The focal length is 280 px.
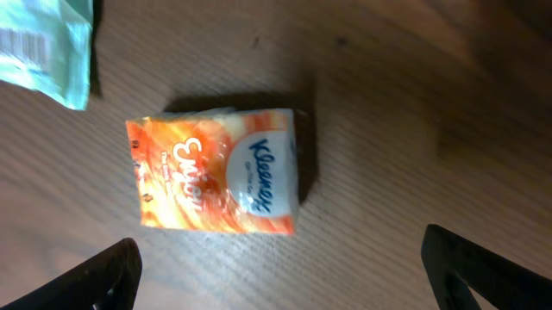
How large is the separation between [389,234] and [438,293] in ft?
0.173

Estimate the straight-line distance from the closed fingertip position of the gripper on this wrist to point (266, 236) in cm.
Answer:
5.6

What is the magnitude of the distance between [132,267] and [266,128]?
64mm

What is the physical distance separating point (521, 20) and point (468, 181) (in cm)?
6.7

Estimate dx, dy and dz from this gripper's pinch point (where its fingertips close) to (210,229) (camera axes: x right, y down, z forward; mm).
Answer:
(-27, -3, 24)

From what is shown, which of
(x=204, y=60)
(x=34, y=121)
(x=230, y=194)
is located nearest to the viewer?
(x=230, y=194)

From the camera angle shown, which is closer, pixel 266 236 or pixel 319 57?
pixel 319 57

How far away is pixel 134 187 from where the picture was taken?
15.7cm

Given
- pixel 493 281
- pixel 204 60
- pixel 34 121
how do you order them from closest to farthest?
1. pixel 493 281
2. pixel 204 60
3. pixel 34 121

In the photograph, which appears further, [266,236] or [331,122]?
[266,236]

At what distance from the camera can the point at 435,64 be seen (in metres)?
0.116

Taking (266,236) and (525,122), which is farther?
(266,236)

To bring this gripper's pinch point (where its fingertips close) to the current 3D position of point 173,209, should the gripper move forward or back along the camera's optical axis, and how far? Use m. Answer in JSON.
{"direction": "forward", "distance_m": 0.025}

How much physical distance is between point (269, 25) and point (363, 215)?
100mm

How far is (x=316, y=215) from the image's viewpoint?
14.2 cm

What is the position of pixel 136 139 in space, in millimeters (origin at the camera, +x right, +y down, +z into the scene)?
(-58, -6, 118)

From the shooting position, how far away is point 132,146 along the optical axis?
0.392 feet

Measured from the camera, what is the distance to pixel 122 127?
0.149m

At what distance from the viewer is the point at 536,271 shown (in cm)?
12.9

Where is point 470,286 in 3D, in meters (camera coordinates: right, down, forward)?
(0.051, 0.034, 0.071)

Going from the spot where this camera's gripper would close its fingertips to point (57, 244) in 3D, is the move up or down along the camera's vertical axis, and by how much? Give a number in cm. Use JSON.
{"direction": "down", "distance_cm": 2.4}

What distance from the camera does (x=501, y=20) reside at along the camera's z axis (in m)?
0.108

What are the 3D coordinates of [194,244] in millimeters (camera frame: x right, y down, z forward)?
(-45, 52, 160)

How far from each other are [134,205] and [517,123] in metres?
0.192

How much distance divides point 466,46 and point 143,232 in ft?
0.610

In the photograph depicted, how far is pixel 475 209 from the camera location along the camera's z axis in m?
0.127

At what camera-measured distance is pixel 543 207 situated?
0.400 ft
